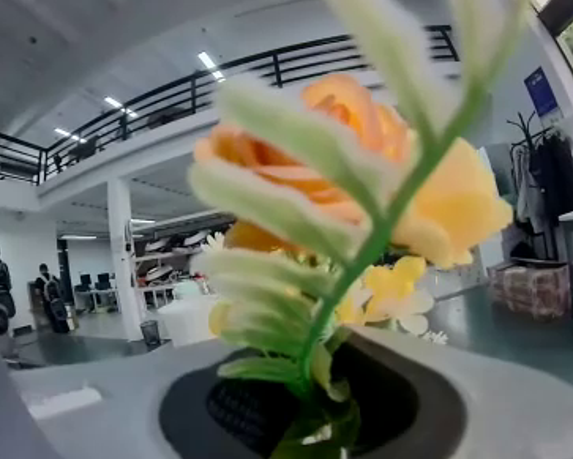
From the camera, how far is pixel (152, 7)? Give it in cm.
around 458 centimetres
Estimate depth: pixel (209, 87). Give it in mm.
around 4653 millimetres
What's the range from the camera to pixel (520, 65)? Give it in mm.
around 2199 millimetres
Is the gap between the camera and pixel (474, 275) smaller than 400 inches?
yes
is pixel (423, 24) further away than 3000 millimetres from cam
yes
